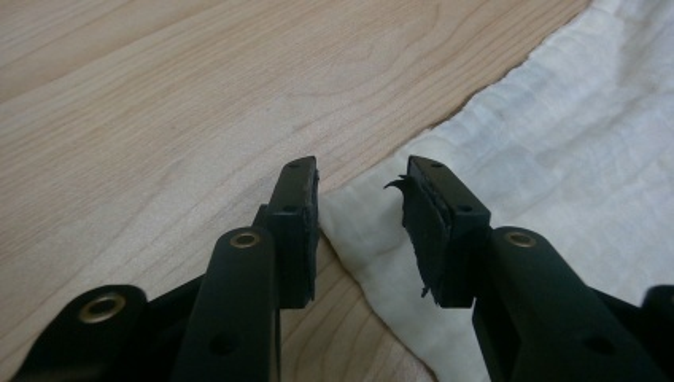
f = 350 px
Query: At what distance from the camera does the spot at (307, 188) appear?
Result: 8.5 cm.
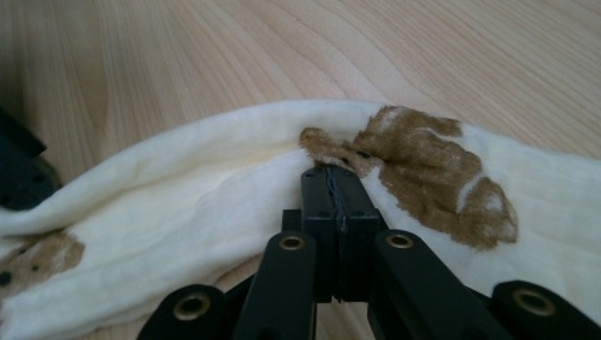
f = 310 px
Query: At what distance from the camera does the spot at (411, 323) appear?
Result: 5.3 cm.
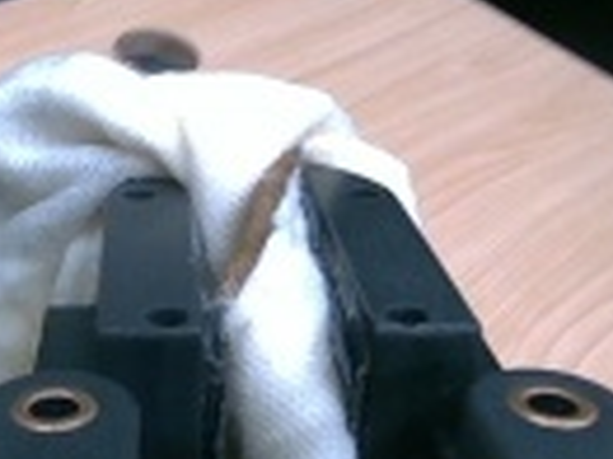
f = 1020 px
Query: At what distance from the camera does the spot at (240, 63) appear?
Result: 59.7 cm.
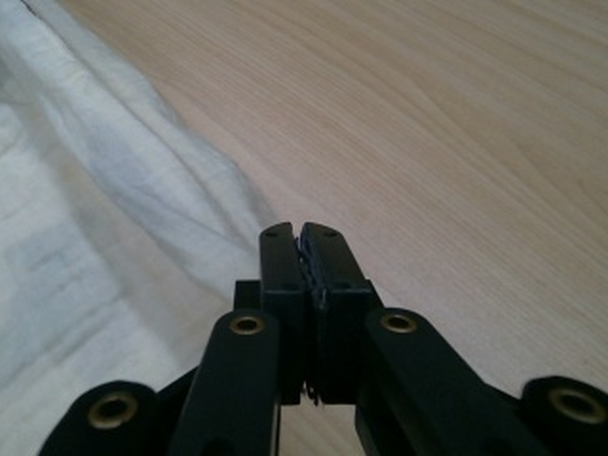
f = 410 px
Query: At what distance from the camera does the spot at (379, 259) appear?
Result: 17.6 cm.
